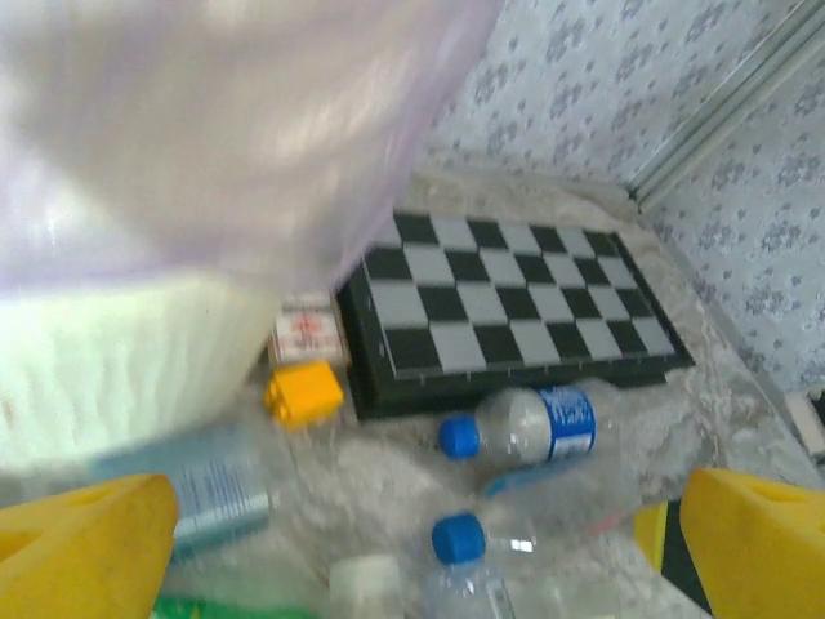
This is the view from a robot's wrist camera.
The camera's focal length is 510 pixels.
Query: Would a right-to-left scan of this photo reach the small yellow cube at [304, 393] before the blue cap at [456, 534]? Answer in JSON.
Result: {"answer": "no"}
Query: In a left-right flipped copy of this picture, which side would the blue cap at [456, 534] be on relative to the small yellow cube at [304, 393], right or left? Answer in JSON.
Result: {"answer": "left"}
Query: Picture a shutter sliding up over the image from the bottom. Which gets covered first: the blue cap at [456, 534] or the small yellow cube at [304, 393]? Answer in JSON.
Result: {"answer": "the blue cap"}
